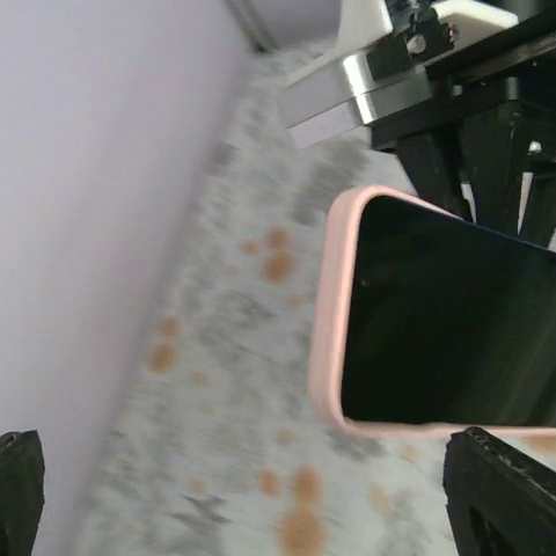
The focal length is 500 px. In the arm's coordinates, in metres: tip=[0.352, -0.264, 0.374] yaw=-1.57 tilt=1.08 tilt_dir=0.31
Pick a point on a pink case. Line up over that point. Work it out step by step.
Pink case: pixel (327, 348)
Going straight down, the gripper lands at: (497, 553)
Offset right in the image: about 0.005 m, after correcting for the viewing angle (in raw pixels, the point is left of the landing spot)
Offset up in the image: about 0.038 m
Image right, in the arm's axes = (cos(yaw), sin(yaw)) = (cos(-1.57), sin(-1.57)) = (0.001, -1.000)
Image up, in the arm's axes = (-sin(yaw), cos(yaw)) = (1.000, 0.001)
Move = offset right * image right + offset up * image up = 0.005 * (0.001, -1.000) + 0.038 * (1.000, 0.001) = (0.038, -0.005) m
Target = tip + move = (0.352, -0.264) + (0.038, -0.005) = (0.390, -0.269) m
Length of the move = sqrt(0.038^2 + (-0.005)^2) = 0.038 m
Already lined up (within 0.02 m)? 0.038 >= 0.02, so no
